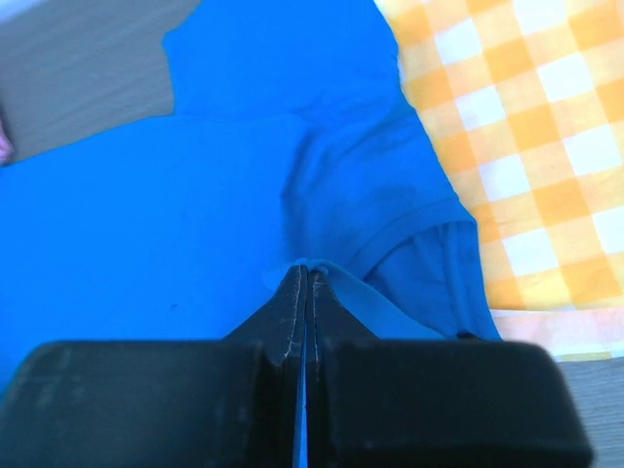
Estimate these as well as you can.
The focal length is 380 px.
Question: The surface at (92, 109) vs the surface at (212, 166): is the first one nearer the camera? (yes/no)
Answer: no

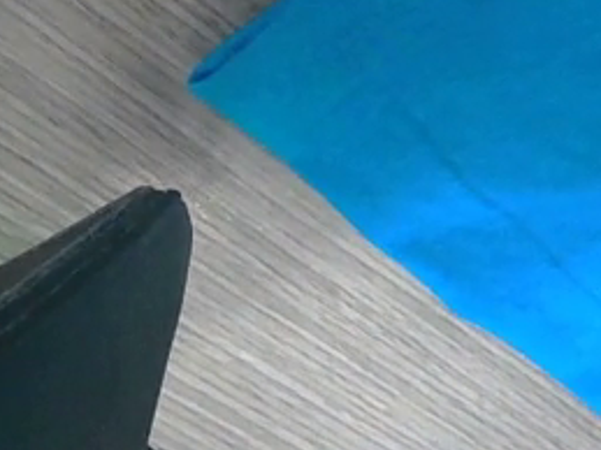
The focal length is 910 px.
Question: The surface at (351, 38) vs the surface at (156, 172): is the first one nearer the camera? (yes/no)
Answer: yes

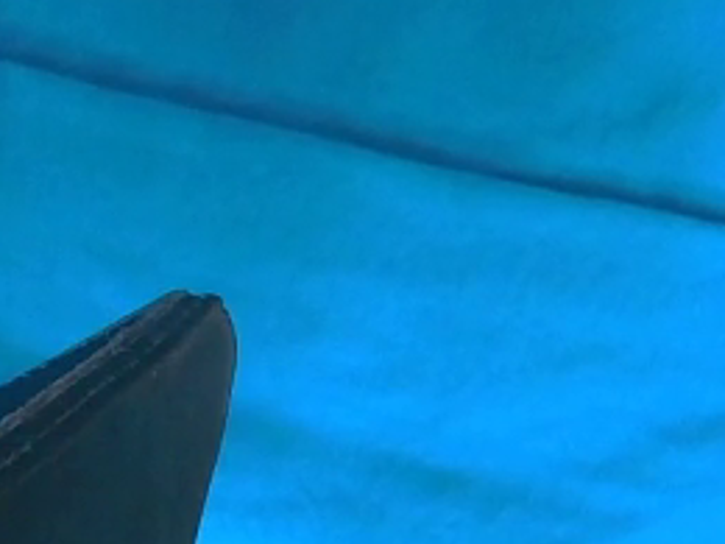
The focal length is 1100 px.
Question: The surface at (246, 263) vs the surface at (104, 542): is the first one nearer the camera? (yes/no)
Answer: no

